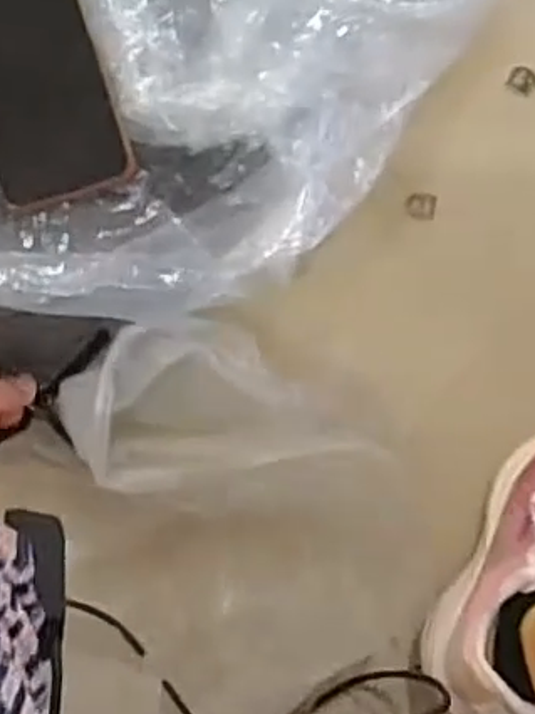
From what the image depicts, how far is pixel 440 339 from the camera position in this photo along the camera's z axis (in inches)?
28.06

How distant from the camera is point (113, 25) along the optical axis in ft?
1.668

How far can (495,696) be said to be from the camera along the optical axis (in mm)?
593

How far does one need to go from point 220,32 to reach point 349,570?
0.374m

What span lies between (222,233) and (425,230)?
23.7 centimetres

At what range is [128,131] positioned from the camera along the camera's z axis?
507 mm

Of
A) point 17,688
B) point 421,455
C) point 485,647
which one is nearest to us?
point 17,688

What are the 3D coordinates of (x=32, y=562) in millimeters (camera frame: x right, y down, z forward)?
(-106, 92, 418)

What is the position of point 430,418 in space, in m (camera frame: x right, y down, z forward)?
(0.118, 0.044, 0.705)

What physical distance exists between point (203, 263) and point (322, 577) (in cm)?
25.5

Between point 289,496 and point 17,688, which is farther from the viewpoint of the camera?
point 289,496

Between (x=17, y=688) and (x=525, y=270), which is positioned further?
(x=525, y=270)

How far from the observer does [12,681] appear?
0.336 meters

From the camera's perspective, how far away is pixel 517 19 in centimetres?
71.8

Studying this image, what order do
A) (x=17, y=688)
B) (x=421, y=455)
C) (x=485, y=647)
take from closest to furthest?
(x=17, y=688)
(x=485, y=647)
(x=421, y=455)

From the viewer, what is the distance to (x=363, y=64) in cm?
52.0

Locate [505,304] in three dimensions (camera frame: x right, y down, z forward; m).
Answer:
(0.176, -0.040, 0.718)

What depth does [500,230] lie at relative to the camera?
71.9cm

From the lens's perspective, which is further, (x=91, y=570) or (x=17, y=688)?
(x=91, y=570)

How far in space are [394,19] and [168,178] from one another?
152 millimetres

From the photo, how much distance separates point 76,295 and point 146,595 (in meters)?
0.237

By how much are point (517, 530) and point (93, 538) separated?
291 mm

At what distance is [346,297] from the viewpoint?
0.698 metres
